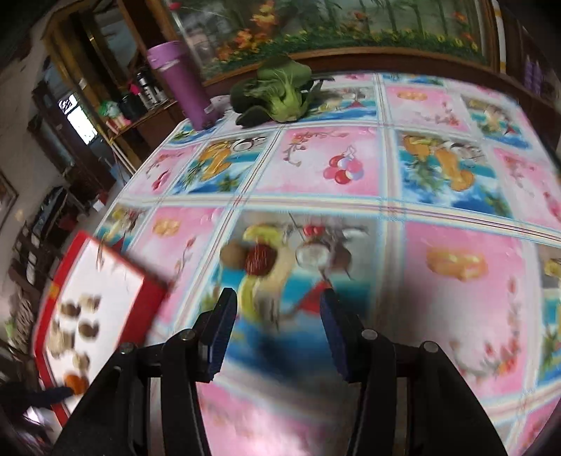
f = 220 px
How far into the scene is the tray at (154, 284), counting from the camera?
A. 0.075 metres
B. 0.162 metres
B
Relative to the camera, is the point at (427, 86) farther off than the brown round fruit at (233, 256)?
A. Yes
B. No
A
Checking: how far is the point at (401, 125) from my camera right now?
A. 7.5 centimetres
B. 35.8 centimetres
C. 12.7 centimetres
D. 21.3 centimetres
D
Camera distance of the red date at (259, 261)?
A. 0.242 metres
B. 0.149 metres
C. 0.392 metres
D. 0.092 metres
B
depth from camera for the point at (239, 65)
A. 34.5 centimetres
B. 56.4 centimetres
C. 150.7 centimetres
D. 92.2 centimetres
D
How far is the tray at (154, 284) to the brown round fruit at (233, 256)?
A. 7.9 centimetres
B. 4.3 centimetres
A
